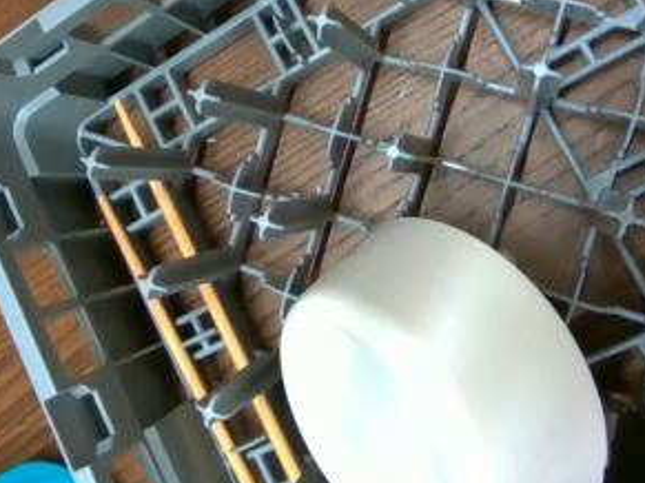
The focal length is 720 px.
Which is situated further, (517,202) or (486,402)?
(517,202)

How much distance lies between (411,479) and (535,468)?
3.8 centimetres

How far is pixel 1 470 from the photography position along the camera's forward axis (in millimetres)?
410

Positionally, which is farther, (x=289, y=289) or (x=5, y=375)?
(x=5, y=375)

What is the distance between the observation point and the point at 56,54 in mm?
290

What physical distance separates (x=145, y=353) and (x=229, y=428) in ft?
0.176

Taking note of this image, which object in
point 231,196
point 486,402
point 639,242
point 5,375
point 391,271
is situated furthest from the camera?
point 5,375

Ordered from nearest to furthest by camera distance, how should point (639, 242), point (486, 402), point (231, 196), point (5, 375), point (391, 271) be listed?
point (486, 402), point (391, 271), point (639, 242), point (231, 196), point (5, 375)

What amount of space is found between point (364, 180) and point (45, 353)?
0.518 ft

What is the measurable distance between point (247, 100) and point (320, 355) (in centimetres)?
11.5

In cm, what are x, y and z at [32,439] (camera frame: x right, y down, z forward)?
(-16.4, 11.2, 40.4)

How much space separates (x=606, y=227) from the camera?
30.4cm

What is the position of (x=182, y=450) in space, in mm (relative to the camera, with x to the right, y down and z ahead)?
(-64, 94, 330)

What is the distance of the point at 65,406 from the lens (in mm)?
282

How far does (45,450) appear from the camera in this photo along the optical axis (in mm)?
401

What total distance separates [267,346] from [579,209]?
0.156 m

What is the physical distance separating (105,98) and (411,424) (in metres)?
0.225

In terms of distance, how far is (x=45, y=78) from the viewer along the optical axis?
30.3cm

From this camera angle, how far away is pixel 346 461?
25.9 centimetres

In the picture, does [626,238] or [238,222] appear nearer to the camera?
[626,238]

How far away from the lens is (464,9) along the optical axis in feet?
1.037

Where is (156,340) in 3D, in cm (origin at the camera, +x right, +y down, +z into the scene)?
(-8.4, 4.9, 36.0)

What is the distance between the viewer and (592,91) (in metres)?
0.302
